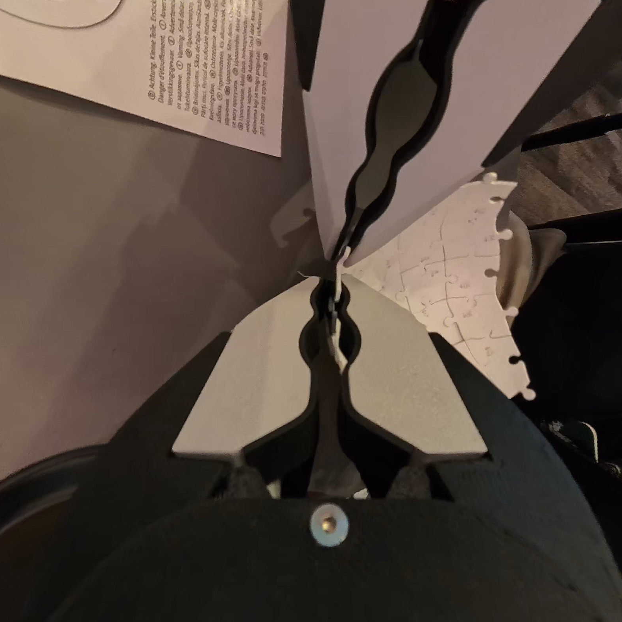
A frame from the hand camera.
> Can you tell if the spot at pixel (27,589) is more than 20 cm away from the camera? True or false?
False
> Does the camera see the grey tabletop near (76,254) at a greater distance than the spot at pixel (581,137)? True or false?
False
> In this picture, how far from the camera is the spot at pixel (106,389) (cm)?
Approx. 13 cm
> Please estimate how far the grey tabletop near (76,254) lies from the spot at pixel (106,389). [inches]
Approx. 2 in
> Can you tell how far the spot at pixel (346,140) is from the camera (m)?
Approx. 0.10 m
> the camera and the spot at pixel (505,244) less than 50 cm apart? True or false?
True
